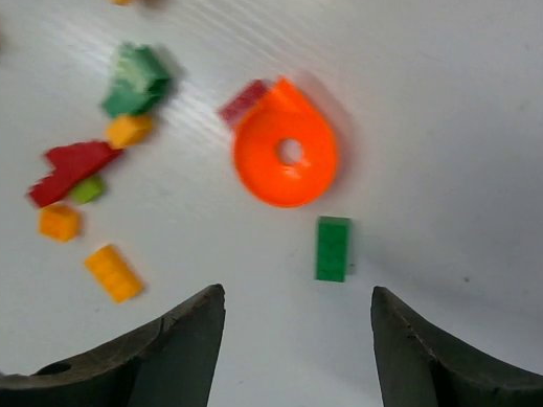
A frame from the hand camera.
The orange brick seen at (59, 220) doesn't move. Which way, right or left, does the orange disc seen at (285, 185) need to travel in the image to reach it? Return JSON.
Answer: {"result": "left"}
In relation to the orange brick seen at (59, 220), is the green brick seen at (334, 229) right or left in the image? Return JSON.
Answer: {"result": "right"}
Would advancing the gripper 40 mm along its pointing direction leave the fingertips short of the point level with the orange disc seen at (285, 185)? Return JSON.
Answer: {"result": true}
